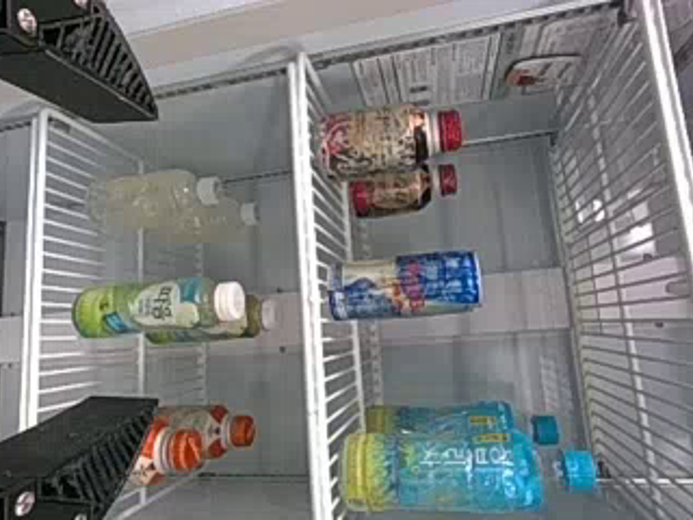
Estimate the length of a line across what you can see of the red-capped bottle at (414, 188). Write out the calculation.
Actual span ≈ 12.7 cm
Edge pixels: (352, 203), (455, 180)
Span in the image = sqrt((455 - 352)^2 + (203 - 180)^2) = 106 px
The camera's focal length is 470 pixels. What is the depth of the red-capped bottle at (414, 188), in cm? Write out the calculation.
Depth = focal length * actual span / span in the image = 470 * 12.7 / 106 = 56.3 cm
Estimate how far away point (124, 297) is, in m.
0.487
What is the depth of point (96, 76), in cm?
13.4
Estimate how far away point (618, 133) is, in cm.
43.7
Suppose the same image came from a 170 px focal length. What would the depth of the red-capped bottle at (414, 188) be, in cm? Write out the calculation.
Depth = focal length * actual span / span in the image = 170 * 12.7 / 106 = 20.4 cm
